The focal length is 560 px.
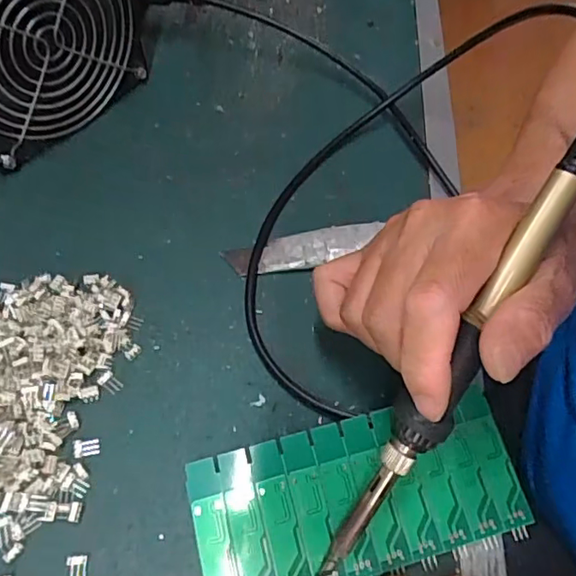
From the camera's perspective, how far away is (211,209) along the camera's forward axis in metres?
0.331

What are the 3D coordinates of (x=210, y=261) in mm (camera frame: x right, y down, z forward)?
(-43, -15, 314)

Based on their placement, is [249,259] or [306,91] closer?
[249,259]

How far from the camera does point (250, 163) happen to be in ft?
1.142

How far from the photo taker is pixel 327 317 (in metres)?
0.249

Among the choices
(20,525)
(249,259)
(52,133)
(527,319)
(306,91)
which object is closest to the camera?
(527,319)

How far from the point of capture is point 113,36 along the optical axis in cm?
34.1

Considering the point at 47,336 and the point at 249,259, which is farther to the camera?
the point at 249,259

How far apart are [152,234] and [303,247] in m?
0.087

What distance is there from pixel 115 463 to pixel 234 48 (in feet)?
0.965

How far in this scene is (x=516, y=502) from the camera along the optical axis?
9.46 inches

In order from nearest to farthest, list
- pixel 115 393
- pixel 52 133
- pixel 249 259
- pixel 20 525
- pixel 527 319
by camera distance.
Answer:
pixel 527 319
pixel 20 525
pixel 115 393
pixel 249 259
pixel 52 133

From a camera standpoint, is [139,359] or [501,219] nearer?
[501,219]

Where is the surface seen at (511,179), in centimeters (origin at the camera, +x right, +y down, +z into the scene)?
(11.4, -5.5, 27.8)

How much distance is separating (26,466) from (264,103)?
0.262m

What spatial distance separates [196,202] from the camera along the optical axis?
33.4 cm

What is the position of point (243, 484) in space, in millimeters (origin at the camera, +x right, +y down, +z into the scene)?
(-19, 84, 241)

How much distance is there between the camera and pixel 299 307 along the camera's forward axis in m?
0.298

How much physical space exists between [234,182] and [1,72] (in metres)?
0.134

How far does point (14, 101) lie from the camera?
0.315 meters

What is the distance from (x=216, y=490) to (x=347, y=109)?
0.256 metres

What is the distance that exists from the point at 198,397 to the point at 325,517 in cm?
8.2

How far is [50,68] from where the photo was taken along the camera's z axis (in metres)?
0.318
